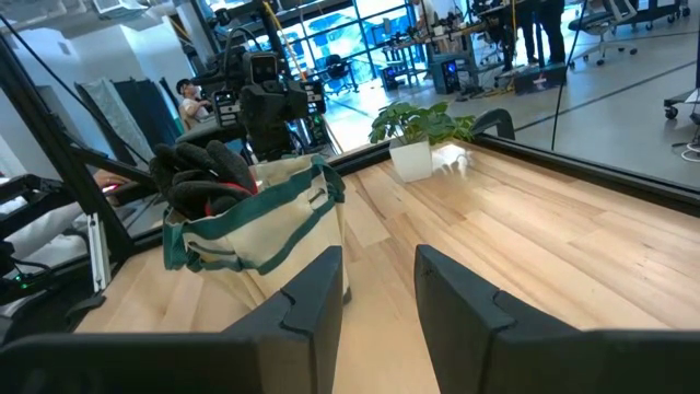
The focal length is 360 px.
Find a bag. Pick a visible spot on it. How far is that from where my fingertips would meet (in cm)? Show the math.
Where the fingertips would meet: at (381, 259), depth ≈ 10.9 cm
Bag: at (248, 246), depth ≈ 31.0 cm
Forward = object depth - fingertip depth = 31.0 - 10.9 = 20.1 cm
Right of the fingertips ≈ -9.7 cm
Down from the fingertips ≈ 2.3 cm
Straight-line distance = √(forward² + right² + down²) = √(20.1² + (-9.7)² + 2.3²) = 22.4 cm
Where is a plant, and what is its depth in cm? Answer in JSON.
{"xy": [409, 122], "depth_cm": 56.9}
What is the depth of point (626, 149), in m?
2.206
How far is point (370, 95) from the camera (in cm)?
502.2
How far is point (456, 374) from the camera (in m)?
0.076
